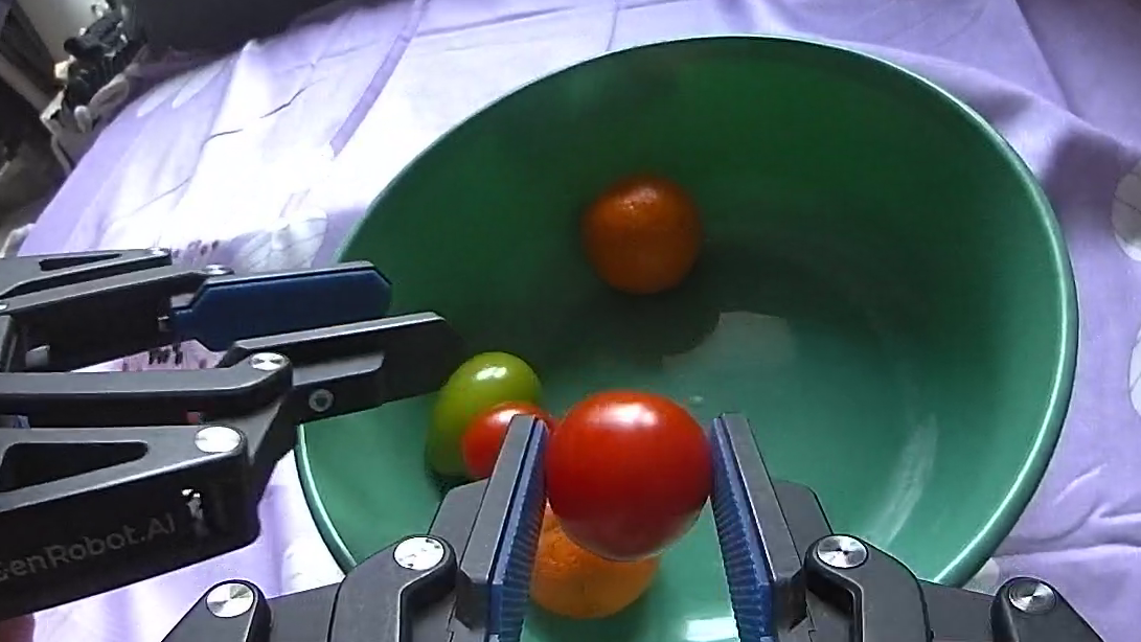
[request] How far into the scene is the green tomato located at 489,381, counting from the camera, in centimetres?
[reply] Roughly 20.2 cm.
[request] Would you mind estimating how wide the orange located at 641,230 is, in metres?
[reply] Roughly 0.043 m.
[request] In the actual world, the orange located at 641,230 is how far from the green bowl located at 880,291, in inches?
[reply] Roughly 3.3 in in a straight line.
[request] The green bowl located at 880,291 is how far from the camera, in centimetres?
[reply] Roughly 20.6 cm.
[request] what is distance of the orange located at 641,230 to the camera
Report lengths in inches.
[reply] The orange located at 641,230 sits about 8.7 in away.
